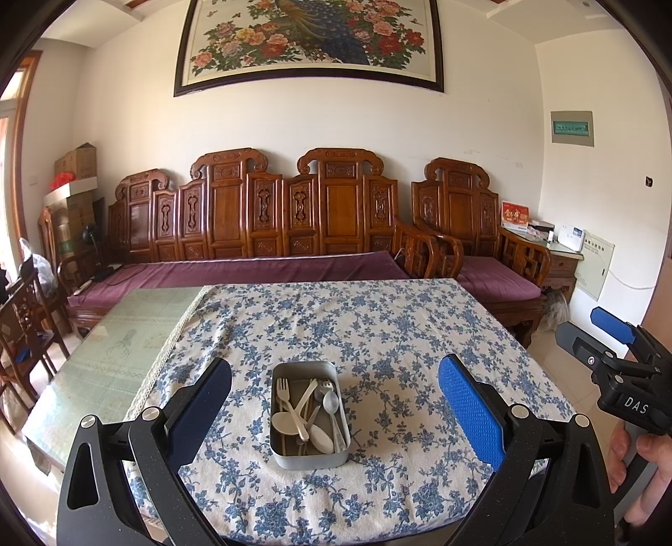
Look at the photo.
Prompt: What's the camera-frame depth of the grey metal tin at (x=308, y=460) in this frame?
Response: 31.4 centimeters

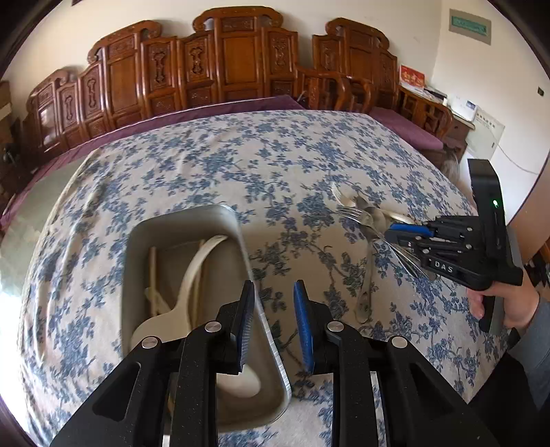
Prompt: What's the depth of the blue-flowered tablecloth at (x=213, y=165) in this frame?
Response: 36.6 centimeters

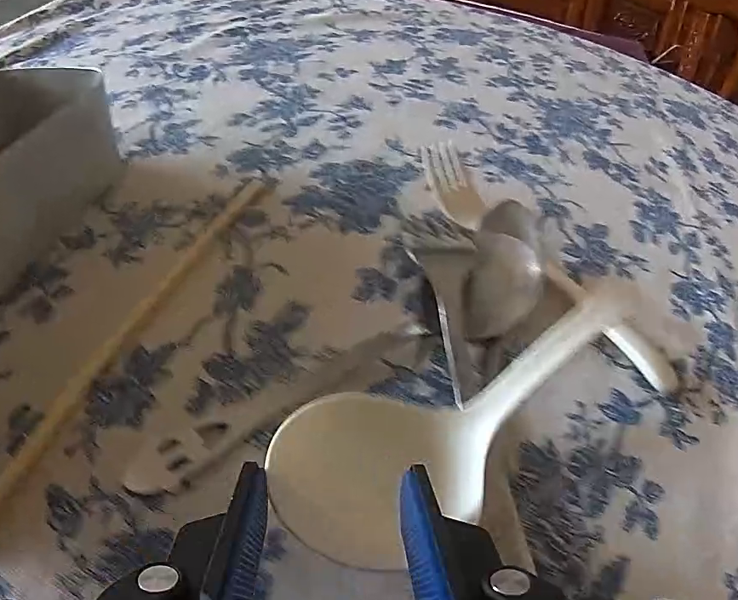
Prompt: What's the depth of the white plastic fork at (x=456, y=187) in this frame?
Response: 25.2 centimeters

